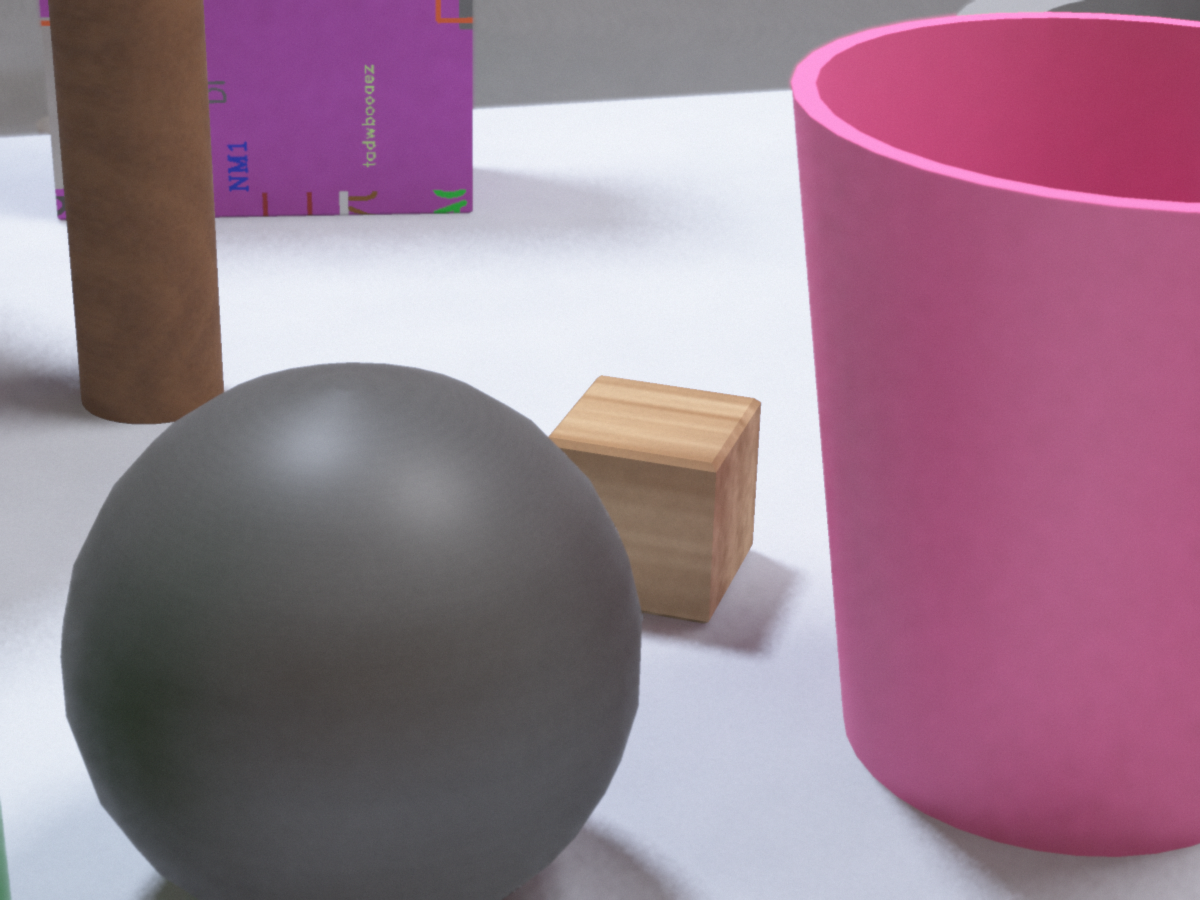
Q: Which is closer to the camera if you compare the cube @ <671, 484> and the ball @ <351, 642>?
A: ball
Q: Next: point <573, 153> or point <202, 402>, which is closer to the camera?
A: point <202, 402>
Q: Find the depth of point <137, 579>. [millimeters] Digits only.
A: 233
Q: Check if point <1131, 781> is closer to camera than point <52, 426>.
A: Yes.
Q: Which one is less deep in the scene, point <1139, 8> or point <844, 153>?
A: point <844, 153>
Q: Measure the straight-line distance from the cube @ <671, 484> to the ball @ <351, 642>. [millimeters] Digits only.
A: 106
